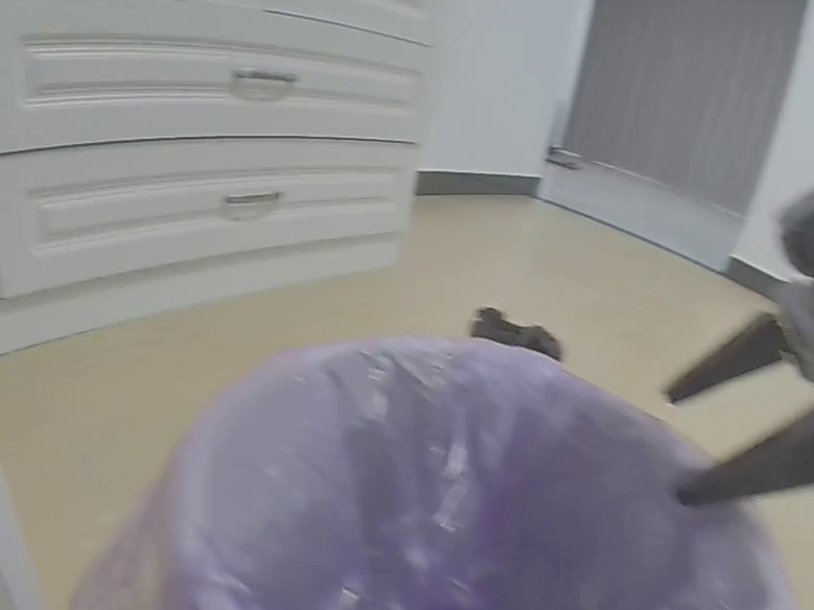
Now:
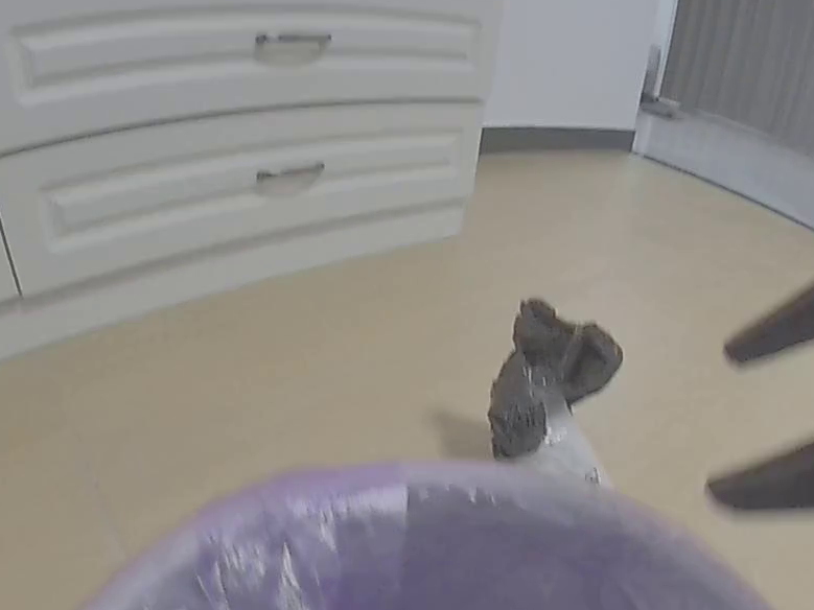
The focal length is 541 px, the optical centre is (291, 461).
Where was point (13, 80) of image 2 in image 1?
[15, 87]
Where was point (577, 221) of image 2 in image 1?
[494, 256]
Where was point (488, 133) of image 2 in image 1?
[421, 175]
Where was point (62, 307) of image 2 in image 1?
[35, 313]
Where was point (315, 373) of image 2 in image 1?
hidden
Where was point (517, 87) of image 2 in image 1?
[437, 134]
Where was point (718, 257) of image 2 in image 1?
[620, 288]
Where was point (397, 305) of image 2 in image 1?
[346, 323]
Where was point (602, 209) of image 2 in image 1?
[515, 246]
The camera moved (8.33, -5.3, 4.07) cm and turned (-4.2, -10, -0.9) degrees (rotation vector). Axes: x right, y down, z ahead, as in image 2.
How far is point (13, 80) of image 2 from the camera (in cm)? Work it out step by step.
Same point in image 1: (15, 87)
Lens distortion: too large to triangulate
Depth: about 46.6 cm
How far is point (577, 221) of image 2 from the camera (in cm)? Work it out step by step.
Same point in image 1: (494, 256)
Lens distortion: too large to triangulate
Depth: about 110.5 cm
